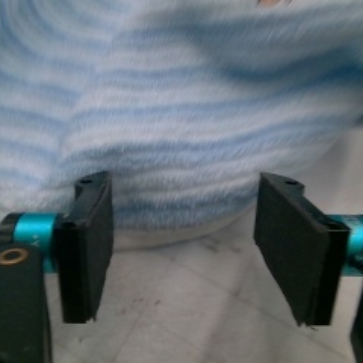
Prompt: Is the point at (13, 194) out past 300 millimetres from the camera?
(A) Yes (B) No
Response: B

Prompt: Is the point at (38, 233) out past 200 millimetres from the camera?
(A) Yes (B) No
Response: B

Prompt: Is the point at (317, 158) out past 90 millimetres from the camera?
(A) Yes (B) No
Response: A

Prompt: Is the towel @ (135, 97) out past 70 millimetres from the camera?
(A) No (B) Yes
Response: B

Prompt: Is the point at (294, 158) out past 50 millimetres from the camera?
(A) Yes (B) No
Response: A

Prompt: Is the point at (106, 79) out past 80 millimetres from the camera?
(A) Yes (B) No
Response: A

